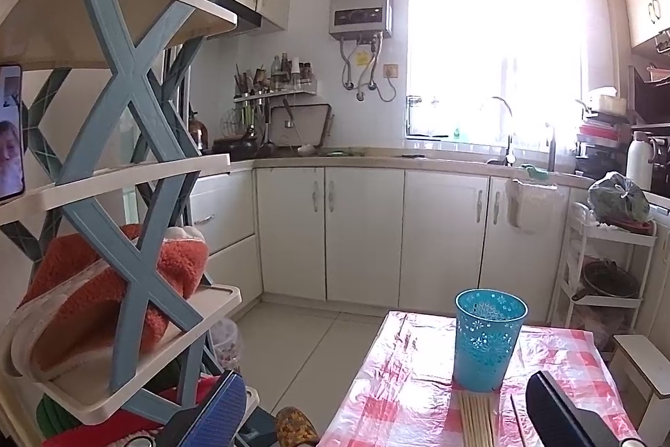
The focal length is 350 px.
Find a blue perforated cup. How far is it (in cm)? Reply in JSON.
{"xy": [494, 330], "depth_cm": 54.4}
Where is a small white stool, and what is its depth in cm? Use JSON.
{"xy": [639, 363], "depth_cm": 91.0}
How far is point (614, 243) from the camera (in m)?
1.346
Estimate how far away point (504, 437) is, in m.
0.488
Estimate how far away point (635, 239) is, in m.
1.114
